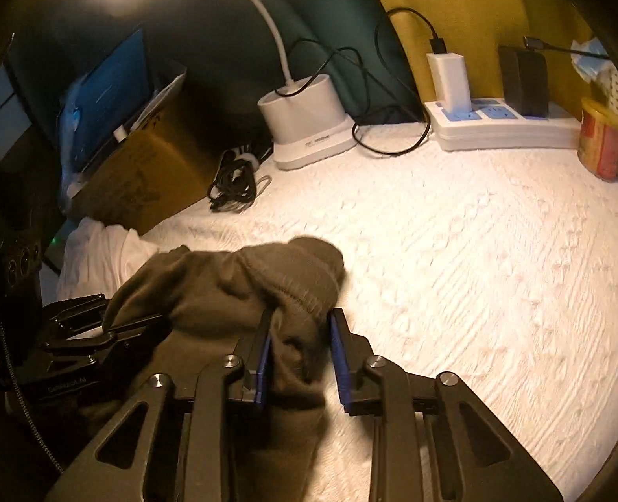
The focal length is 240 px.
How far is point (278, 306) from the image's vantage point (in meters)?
0.11

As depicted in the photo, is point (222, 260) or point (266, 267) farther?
point (222, 260)

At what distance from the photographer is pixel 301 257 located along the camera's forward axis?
0.12 meters

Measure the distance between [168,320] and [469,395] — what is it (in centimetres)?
17.9

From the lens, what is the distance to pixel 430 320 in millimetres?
108

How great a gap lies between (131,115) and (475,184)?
349 millimetres

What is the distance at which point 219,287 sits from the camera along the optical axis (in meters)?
0.14

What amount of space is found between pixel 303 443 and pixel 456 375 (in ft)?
0.22

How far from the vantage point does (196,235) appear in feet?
0.78

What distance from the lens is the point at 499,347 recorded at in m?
0.08

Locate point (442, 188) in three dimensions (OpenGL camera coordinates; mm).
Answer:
(99, 47, -156)

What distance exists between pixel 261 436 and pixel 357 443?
0.04 m

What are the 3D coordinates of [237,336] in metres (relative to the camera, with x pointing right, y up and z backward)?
(-0.040, -0.048, -0.126)

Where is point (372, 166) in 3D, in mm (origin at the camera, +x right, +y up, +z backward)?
(57, 76, -203)

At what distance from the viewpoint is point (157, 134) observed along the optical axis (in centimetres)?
21.5

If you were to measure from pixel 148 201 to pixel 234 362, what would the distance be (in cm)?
29.7

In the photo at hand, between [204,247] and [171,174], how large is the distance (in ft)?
0.40

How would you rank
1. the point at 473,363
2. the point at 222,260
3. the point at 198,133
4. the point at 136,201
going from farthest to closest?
1. the point at 198,133
2. the point at 136,201
3. the point at 222,260
4. the point at 473,363

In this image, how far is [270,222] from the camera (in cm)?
20.4

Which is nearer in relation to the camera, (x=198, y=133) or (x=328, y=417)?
(x=328, y=417)

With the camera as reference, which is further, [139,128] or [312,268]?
[139,128]

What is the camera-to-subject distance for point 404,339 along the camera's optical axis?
0.353 feet

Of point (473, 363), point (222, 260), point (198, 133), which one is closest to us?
point (473, 363)
